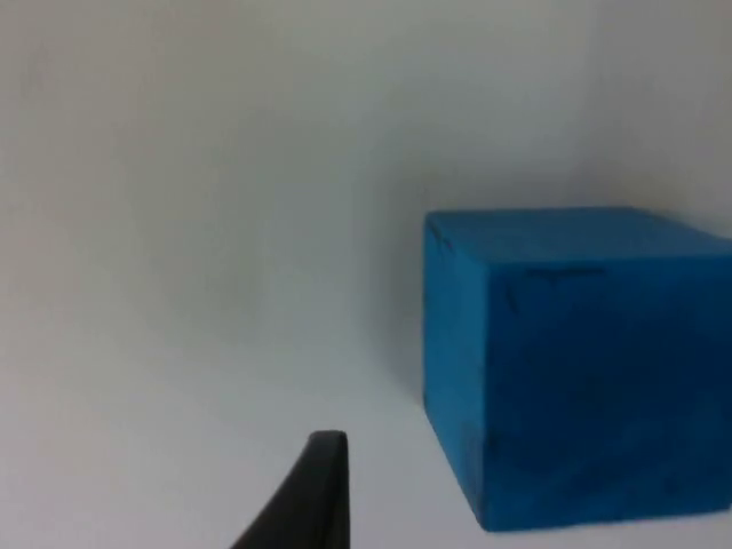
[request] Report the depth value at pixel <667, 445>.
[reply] 12.3 cm.
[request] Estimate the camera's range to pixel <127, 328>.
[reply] 15.8 cm.
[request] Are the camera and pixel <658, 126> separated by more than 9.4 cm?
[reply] Yes.
